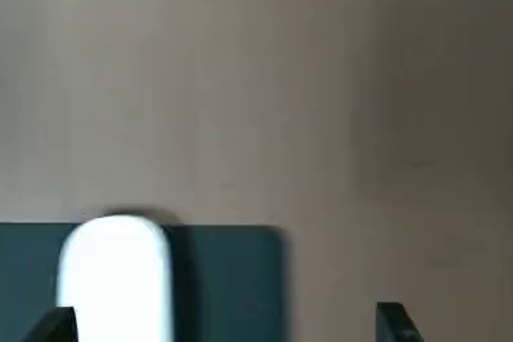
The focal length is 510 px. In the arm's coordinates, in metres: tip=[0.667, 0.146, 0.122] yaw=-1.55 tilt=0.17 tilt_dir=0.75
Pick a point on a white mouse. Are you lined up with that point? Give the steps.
White mouse: at (114, 273)
Spot straight below the gripper: (268, 234)
Offset right in the image ≈ -0.081 m
Offset up in the image ≈ -0.019 m
Image right, in the arm's axes = (cos(yaw), sin(yaw)) = (cos(-1.55), sin(-1.55)) = (0.021, -1.000)
Image up, in the arm's axes = (-sin(yaw), cos(yaw)) = (1.000, 0.021)
Move = offset right × image right + offset up × image up = -0.081 × (0.021, -1.000) + (-0.019) × (1.000, 0.021) = (-0.021, 0.081) m
Target = tip + move = (0.667, 0.146) + (-0.021, 0.081) = (0.646, 0.227) m
Distance to move = √((-0.021)² + 0.081²) = 0.084 m
Lined up (within 0.02 m)? 0.084 ≥ 0.02, so no
